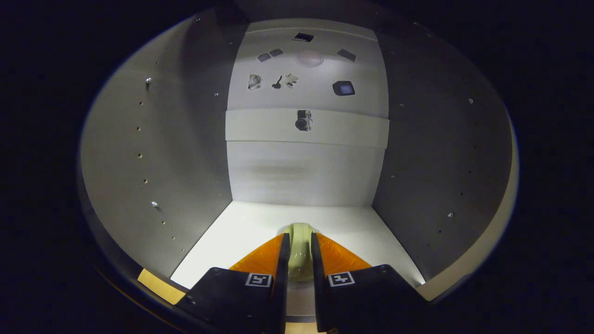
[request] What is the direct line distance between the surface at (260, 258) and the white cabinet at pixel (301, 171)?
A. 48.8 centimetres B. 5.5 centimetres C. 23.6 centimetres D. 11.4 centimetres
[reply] C
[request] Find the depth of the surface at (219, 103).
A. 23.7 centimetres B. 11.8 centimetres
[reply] A
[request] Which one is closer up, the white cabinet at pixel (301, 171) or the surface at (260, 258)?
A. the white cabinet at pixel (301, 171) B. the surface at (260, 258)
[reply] B
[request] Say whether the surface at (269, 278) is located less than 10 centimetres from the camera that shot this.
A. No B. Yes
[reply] B
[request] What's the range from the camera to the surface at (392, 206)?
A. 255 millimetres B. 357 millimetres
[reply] A
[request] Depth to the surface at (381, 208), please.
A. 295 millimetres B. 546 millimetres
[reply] A
